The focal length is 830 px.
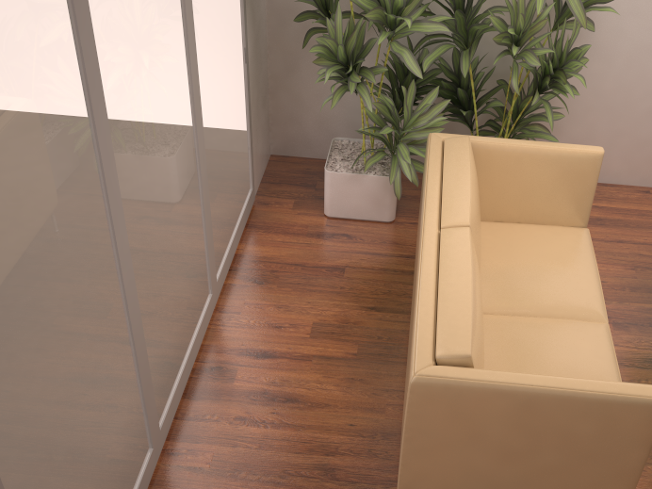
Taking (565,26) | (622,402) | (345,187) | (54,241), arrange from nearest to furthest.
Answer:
(54,241) < (622,402) < (565,26) < (345,187)

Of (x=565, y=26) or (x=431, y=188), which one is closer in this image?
(x=431, y=188)

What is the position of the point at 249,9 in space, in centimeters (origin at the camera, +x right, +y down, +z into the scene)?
(-40, -124, 459)

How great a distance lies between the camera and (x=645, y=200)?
17.1 ft

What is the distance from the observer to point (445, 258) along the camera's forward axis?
3220mm

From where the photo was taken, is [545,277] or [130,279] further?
[545,277]

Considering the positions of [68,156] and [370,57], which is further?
[370,57]

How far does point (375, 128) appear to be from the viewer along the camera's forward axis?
180 inches

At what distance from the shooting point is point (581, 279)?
12.4ft

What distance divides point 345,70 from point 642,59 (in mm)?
1820

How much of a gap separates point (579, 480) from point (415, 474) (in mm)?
589

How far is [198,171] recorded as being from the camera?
3740mm

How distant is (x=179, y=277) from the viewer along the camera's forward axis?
3551mm

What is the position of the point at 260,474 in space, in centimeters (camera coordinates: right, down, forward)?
(-27, 94, 336)

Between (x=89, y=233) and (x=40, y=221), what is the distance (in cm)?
34

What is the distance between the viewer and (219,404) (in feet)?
12.1

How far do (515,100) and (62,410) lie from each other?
3.18 m

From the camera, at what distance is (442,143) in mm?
4062

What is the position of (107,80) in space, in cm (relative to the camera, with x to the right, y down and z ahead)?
(-66, -49, 261)

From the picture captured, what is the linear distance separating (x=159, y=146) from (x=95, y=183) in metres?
0.63

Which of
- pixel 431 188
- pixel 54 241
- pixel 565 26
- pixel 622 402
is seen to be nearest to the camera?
pixel 54 241

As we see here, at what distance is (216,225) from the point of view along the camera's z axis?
13.6 ft

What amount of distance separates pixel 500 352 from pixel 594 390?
0.74 meters
